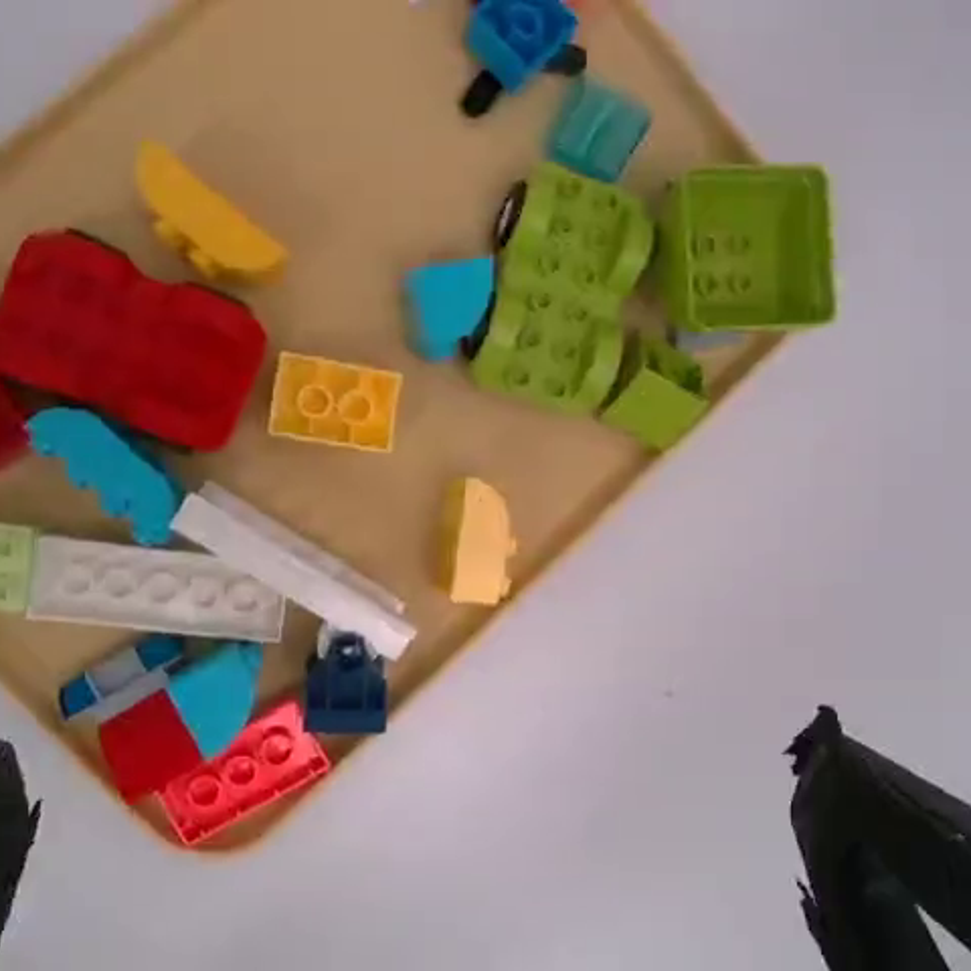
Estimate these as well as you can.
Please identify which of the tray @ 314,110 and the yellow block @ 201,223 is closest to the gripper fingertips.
yellow block
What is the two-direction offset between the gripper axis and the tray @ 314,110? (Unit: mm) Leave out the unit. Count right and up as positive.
(-40, 72)
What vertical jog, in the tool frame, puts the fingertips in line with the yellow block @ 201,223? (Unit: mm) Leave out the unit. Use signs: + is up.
35
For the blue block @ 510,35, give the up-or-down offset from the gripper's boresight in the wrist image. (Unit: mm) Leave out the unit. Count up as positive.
99
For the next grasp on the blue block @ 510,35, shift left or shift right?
right
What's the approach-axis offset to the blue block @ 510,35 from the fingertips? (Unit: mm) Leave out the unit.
290
